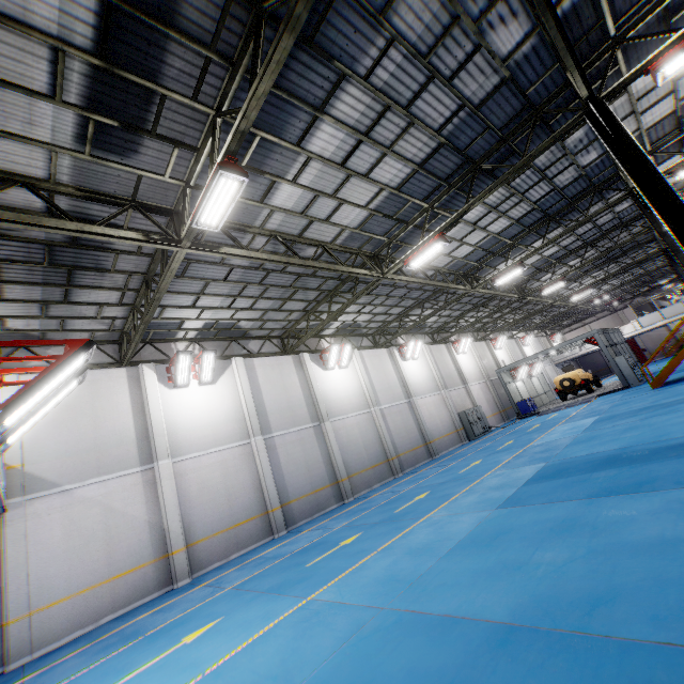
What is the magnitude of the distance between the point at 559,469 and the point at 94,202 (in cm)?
1341

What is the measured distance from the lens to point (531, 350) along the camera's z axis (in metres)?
43.2

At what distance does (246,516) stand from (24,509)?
6938 millimetres

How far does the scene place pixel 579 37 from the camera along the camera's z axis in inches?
309

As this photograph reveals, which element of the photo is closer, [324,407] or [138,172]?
[138,172]

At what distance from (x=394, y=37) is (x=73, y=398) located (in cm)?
1401

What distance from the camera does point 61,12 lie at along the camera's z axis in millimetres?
4824

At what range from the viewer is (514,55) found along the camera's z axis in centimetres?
764

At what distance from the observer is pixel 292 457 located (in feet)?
52.8

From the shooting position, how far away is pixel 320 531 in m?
12.2

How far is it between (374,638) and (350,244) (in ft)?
36.5

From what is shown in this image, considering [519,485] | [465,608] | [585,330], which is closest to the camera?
[465,608]

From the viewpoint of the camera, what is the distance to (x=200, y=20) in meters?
5.40

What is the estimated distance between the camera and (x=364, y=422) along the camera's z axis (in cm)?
1997

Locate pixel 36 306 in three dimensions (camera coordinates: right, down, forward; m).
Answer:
(-9.16, -1.07, 10.27)

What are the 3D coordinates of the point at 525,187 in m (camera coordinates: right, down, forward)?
(6.96, -5.87, 12.99)

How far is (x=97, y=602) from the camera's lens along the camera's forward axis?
10.1 m

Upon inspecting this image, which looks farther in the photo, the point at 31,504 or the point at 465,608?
the point at 31,504

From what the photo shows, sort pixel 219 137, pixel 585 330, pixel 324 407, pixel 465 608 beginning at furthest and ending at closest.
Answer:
pixel 585 330 > pixel 324 407 > pixel 219 137 > pixel 465 608

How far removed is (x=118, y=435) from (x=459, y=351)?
2591 centimetres

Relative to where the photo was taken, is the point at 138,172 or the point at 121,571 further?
the point at 121,571

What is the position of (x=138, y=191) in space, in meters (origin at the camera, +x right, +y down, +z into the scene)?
(-4.66, -3.44, 7.83)

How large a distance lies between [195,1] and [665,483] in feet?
36.4
